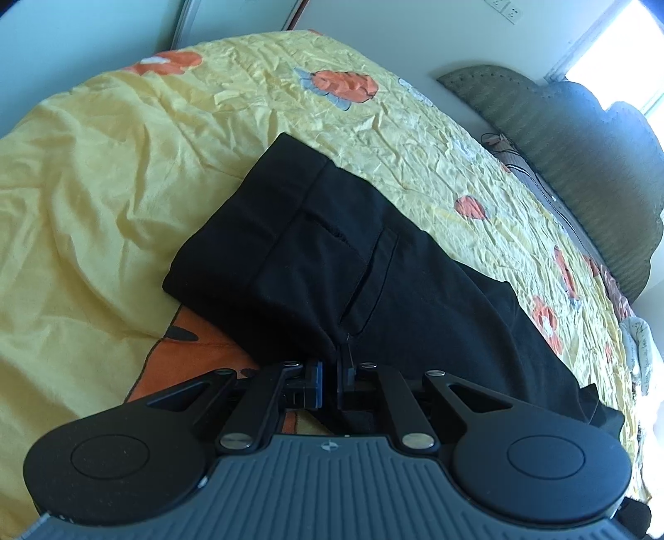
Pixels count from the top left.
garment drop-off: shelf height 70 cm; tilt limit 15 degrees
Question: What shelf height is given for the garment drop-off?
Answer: 70 cm

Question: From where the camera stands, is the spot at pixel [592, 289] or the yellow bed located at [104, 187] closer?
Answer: yellow bed located at [104, 187]

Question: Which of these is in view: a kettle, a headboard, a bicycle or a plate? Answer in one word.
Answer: Headboard

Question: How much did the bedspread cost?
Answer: Can't tell from the photo

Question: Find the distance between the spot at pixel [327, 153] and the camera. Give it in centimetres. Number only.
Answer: 28.5

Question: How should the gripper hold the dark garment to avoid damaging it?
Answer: Pinch the fabric gently

